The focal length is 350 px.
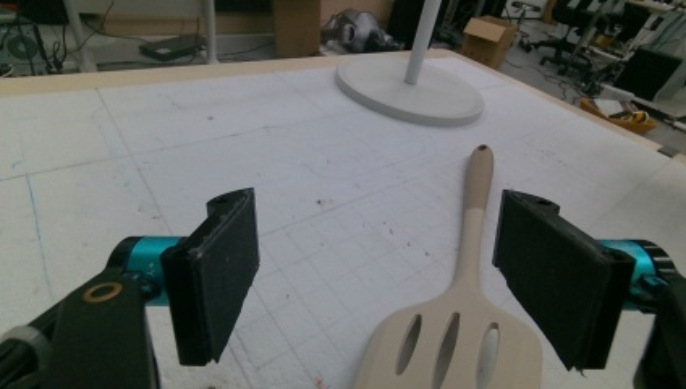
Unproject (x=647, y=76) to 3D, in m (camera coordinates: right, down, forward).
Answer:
(2.526, -0.956, 2.866)

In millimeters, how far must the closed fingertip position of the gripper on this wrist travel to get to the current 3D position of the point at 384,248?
138

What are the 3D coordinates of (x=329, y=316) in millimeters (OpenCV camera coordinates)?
(-7, 69, 197)

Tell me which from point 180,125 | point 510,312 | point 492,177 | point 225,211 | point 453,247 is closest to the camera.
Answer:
point 225,211

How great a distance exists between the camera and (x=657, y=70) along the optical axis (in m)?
2.820

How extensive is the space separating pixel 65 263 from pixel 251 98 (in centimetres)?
25.1

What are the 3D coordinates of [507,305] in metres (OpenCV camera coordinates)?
(0.106, 0.072, 0.224)

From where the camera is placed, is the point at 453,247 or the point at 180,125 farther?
the point at 180,125

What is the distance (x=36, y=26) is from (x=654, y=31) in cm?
467.8

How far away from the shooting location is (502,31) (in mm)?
2641

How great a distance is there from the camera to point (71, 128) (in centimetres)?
29.2

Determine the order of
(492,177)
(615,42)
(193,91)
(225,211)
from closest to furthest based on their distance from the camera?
(225,211), (492,177), (193,91), (615,42)

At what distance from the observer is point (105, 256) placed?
0.663ft

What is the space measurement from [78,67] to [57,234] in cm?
179.3

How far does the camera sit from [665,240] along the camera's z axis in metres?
0.313

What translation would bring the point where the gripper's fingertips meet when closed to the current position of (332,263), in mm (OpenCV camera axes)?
(-17, 39, 115)

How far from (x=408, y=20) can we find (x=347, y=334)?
3177 millimetres

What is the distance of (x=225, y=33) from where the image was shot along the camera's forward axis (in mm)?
2456

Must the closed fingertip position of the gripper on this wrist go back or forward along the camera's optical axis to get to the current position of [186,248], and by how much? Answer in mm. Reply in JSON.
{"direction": "back", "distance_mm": 47}

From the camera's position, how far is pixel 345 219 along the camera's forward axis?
0.859 ft

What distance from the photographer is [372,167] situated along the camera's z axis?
1.060 ft

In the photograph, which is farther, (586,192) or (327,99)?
(327,99)

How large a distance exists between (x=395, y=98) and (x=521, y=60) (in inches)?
142.97

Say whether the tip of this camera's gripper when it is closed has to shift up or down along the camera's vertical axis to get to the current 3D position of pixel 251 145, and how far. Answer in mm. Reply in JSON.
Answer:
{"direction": "up", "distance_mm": 50}

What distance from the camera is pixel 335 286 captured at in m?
0.214

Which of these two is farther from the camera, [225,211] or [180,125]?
[180,125]

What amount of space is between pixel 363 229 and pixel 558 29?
5.105m
